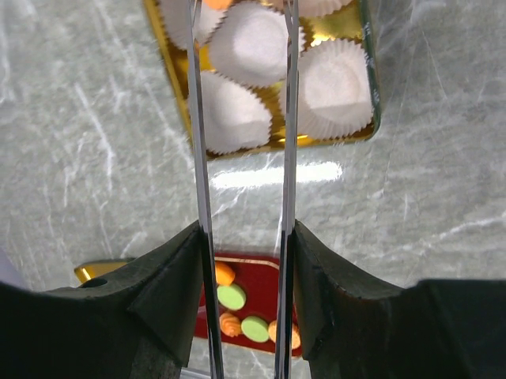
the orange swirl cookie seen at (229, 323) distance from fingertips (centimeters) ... 36.9
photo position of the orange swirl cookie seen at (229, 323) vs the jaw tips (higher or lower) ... lower
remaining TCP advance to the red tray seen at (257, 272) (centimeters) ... 9.4
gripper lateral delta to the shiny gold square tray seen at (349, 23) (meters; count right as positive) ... +0.070
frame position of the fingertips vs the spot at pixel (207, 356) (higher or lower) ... higher
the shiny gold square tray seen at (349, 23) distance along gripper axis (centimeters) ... 15.7
